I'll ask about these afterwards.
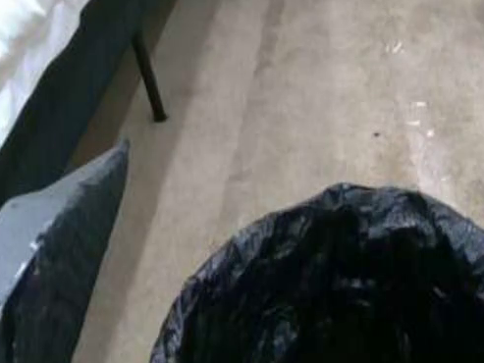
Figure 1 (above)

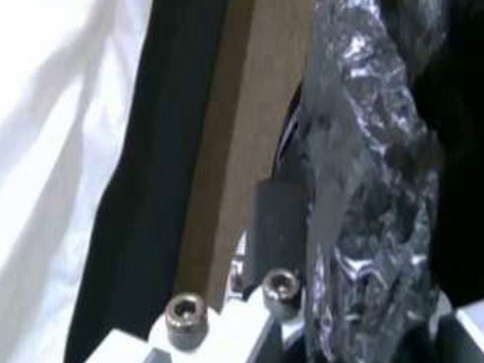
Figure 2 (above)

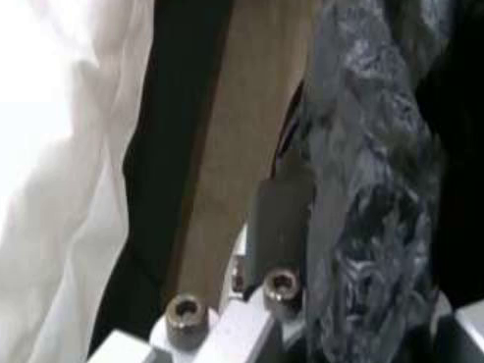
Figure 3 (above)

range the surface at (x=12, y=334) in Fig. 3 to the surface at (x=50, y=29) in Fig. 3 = 122 mm
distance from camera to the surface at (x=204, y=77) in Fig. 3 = 602 mm
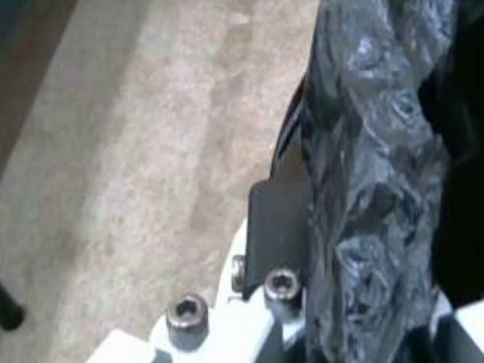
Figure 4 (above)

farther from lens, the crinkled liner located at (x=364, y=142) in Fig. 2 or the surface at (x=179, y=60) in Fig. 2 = the surface at (x=179, y=60) in Fig. 2
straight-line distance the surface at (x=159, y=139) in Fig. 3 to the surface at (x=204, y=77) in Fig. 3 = 136 mm
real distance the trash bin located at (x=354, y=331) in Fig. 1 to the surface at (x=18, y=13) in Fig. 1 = 416 mm
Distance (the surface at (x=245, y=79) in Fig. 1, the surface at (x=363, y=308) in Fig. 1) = 760 mm
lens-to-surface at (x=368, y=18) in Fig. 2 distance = 95 mm
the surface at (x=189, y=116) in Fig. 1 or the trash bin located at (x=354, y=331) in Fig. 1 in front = the trash bin located at (x=354, y=331) in Fig. 1
